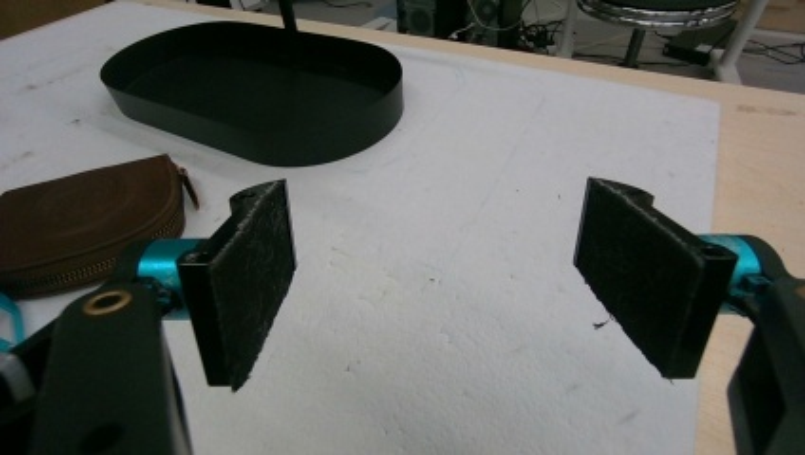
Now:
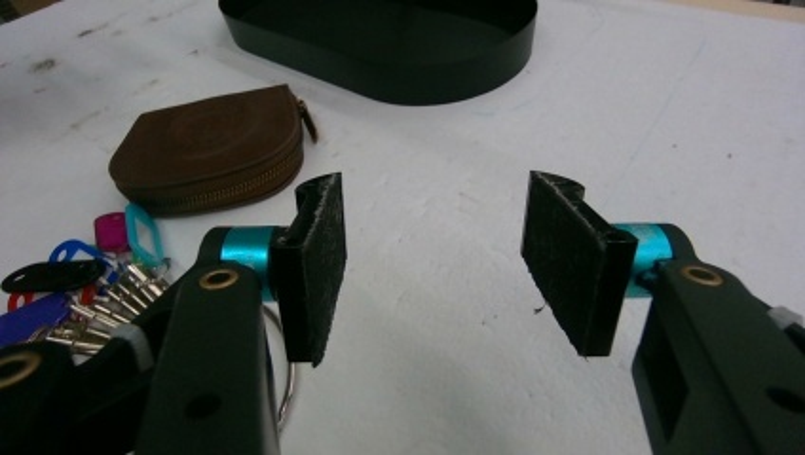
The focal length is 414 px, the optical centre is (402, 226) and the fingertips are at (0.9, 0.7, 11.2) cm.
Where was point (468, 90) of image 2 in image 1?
[345, 149]
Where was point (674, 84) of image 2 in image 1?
[520, 136]
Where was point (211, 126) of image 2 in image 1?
[83, 201]
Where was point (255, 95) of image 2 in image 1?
[132, 167]
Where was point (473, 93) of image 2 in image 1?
[350, 152]
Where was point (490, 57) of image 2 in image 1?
[366, 117]
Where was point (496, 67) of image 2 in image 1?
[371, 126]
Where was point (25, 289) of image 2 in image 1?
out of view
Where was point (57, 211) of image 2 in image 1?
out of view
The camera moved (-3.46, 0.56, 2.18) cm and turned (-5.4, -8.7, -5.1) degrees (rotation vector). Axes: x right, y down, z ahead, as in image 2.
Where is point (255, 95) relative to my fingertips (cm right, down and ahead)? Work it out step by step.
Match in image 1: (132, 167)
Lens distortion: small
Without the rotation = (132, 167) rotated by (5.4, 8.7, 5.1) degrees = (217, 113)
Disparity in x = 217 - 255 = -38 px
Pixels from centre = 217 - 402 = -185 px
Depth = (focal length * move right - pixels from centre * move ahead) / disparity = (414 * (-3.46) - (-185) * 2.18) / (-38) = (-1432.44 - (-403.3)) / (-38) = -1029.14 / (-38) = 27.1 cm
Right of the camera = (x - centre x) * depth / focal length = (255 - 402) * 27.1 / 414 = -9.6 cm
Down from the camera = (y - centre y) * depth / focal length = (95 - 226) * 27.1 / 414 = -8.6 cm
Offset = (right, down, depth) - fingertips = (-9.6, -8.6, 27.1) - (0.9, 0.7, 11.2) = (-10.5, -9.3, 15.9) cm
Between the fingers? no
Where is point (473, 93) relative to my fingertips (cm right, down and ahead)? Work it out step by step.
Match in image 1: (350, 152)
Lens distortion: small
Without the rotation = (350, 152) rotated by (5.4, 8.7, 5.1) degrees = (421, 110)
Disparity in x = 421 - 473 = -52 px
Pixels from centre = 421 - 402 = 19 px
Depth = (focal length * move right - pixels from centre * move ahead) / disparity = (414 * (-3.46) - 19 * 2.18) / (-52) = (-1432.44 - 41.42) / (-52) = -1473.86 / (-52) = 28.3 cm
Right of the camera = (x - centre x) * depth / focal length = (473 - 402) * 28.3 / 414 = 4.9 cm
Down from the camera = (y - centre y) * depth / focal length = (93 - 226) * 28.3 / 414 = -9.1 cm
Offset = (right, down, depth) - fingertips = (4.9, -9.1, 28.3) - (0.9, 0.7, 11.2) = (4.0, -9.8, 17.1) cm
Between the fingers? no
